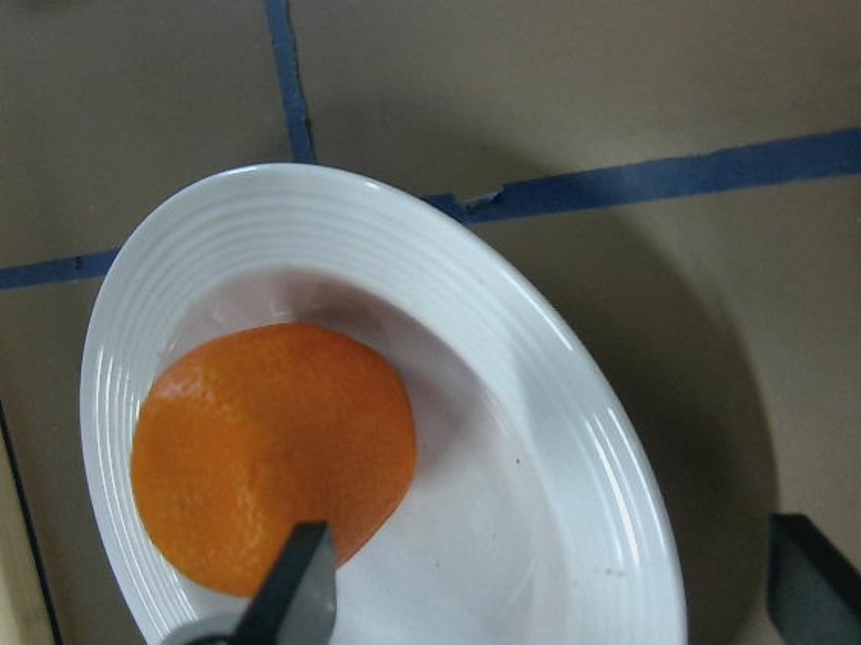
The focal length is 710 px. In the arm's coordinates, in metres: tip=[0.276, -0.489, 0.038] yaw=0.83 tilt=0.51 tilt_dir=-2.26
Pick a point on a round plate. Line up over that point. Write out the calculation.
Round plate: at (529, 530)
Where the gripper would land: (575, 502)
Gap right in the image ≈ -0.023 m
Gap up in the image ≈ -0.021 m
Image right, in the arm's axes = (cos(yaw), sin(yaw)) = (cos(0.83), sin(0.83)) = (0.675, 0.738)
Image up, in the arm's axes = (-sin(yaw), cos(yaw)) = (-0.738, 0.675)
Move = gap right * image right + gap up * image up = -0.023 * (0.675, 0.738) + (-0.021) * (-0.738, 0.675) = (0.000, -0.031) m
Target = tip + move = (0.276, -0.489) + (0.000, -0.031) = (0.276, -0.520) m
Distance to move = sqrt(0.000^2 + (-0.031)^2) = 0.031 m
Already lined up (within 0.02 m)? 0.031 >= 0.02, so no
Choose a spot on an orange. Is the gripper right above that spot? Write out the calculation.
Orange: at (273, 429)
Where the gripper would land: (575, 502)
Gap right in the image ≈ -0.066 m
Gap up in the image ≈ 0.019 m
Image right, in the arm's axes = (cos(yaw), sin(yaw)) = (cos(0.83), sin(0.83)) = (0.675, 0.738)
Image up, in the arm's axes = (-sin(yaw), cos(yaw)) = (-0.738, 0.675)
Move = gap right * image right + gap up * image up = -0.066 * (0.675, 0.738) + 0.019 * (-0.738, 0.675) = (-0.059, -0.036) m
Target = tip + move = (0.276, -0.489) + (-0.059, -0.036) = (0.217, -0.525) m
Distance to move = sqrt((-0.059)^2 + (-0.036)^2) = 0.069 m
Lined up (within 0.02 m)? 0.069 >= 0.02, so no
